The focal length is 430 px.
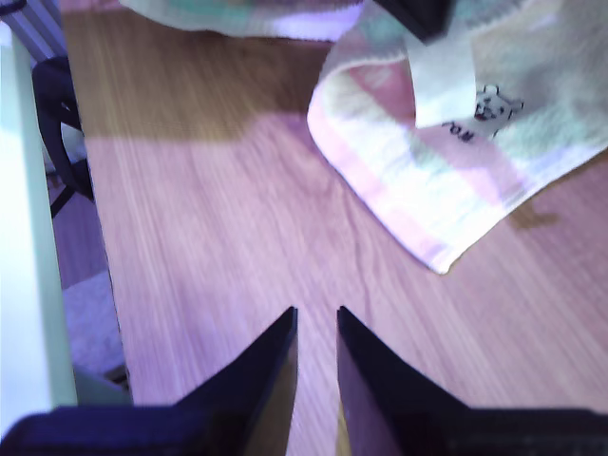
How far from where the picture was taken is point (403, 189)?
8.10 inches

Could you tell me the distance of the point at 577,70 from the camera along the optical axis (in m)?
0.224

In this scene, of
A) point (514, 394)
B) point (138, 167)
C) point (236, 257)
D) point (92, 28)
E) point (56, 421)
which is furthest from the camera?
point (92, 28)

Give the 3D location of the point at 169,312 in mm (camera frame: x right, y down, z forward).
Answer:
(-63, 37, 194)

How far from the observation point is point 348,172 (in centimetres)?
21.5

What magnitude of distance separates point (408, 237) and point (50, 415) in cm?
15.9

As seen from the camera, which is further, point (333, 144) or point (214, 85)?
point (214, 85)

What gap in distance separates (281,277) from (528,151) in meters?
0.129

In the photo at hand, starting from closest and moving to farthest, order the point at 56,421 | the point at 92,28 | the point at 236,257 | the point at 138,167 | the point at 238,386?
the point at 56,421 < the point at 238,386 < the point at 236,257 < the point at 138,167 < the point at 92,28

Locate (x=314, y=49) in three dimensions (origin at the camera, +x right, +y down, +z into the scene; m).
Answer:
(0.003, -0.109, 0.261)

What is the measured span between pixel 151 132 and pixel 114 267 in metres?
0.084

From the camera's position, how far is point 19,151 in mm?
261

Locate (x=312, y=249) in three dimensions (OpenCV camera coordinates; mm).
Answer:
(1, 9, 198)

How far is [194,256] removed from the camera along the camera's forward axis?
20.6cm

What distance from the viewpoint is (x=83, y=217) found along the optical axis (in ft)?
3.932

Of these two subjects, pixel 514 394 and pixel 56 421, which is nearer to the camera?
pixel 56 421

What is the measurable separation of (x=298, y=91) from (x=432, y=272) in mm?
130

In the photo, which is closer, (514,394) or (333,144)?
(514,394)

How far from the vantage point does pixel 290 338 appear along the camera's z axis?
10.8 cm

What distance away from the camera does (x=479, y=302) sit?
0.176 meters

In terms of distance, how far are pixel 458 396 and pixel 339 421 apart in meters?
0.045

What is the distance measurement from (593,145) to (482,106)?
5.4 cm

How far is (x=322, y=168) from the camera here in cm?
21.9
